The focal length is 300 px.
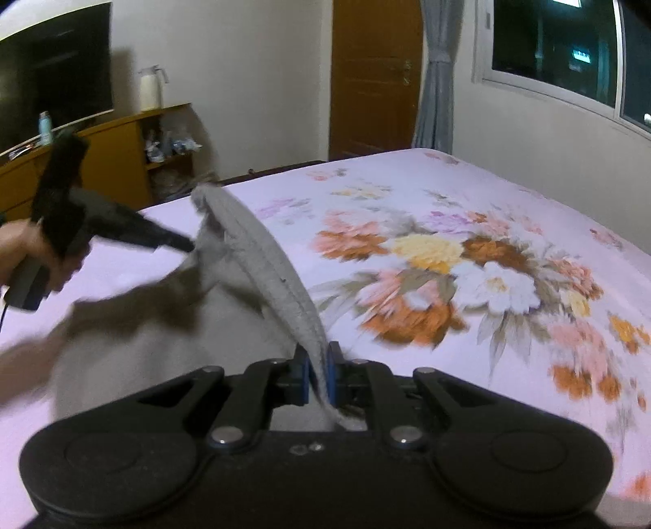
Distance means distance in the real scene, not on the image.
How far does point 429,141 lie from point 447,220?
1.326 meters

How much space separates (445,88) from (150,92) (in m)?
1.636

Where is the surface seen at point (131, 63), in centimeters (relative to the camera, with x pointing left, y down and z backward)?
(116.7, -132.4, -125.0)

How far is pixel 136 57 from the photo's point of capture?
125.1 cm

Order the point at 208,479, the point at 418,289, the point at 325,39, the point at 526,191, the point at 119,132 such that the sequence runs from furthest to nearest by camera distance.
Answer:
the point at 325,39
the point at 119,132
the point at 526,191
the point at 418,289
the point at 208,479

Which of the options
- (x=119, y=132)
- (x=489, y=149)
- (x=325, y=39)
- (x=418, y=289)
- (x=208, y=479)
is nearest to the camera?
(x=208, y=479)

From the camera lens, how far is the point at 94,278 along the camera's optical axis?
1.129ft

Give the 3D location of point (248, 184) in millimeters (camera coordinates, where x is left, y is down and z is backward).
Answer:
(152, -197, -617)

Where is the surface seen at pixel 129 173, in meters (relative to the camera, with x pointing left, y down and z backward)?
(0.993, -0.538, -1.300)

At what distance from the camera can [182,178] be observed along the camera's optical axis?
5.884 ft

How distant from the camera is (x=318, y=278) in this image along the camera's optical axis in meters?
0.372

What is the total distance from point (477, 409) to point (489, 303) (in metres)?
0.323

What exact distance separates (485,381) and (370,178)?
55.2 centimetres

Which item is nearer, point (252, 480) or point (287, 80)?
point (252, 480)

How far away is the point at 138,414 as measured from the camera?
0.185ft

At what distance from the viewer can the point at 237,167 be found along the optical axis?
2.200 metres

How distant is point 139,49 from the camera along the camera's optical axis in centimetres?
122.7

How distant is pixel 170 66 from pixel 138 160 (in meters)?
0.760

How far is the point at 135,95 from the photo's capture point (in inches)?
54.89

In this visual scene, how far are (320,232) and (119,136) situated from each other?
1376mm

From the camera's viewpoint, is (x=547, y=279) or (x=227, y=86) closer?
(x=547, y=279)

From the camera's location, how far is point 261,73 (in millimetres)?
1864

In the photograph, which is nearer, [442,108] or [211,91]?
[442,108]
